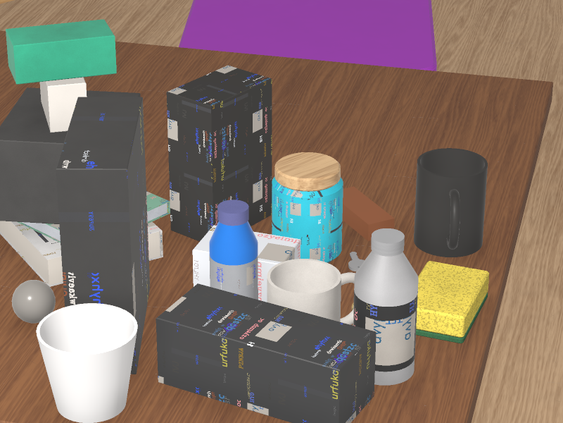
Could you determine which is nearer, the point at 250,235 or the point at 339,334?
the point at 339,334

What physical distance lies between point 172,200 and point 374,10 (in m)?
1.236

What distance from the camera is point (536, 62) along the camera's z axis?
3933mm

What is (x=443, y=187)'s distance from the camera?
168.1 cm

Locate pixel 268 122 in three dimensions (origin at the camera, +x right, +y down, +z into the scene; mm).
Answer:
(-14, -97, 1748)

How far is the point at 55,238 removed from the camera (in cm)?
167.8

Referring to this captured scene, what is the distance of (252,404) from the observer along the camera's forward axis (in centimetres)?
144.8

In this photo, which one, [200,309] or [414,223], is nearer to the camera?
[200,309]

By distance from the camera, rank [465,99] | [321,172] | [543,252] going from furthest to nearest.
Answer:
[543,252] → [465,99] → [321,172]

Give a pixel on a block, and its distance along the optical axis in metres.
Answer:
(364,213), 1.763 metres

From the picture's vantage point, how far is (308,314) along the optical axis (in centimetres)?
146.9

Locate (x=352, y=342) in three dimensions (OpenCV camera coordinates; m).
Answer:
(0.064, 0.116, 1.424)

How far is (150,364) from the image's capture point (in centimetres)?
152.1

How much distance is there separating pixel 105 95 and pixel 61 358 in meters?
0.436

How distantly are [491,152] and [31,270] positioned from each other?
1.976 feet

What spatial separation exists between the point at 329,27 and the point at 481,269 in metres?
1.195

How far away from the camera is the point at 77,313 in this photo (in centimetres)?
146.3

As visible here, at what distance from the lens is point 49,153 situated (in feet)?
5.381
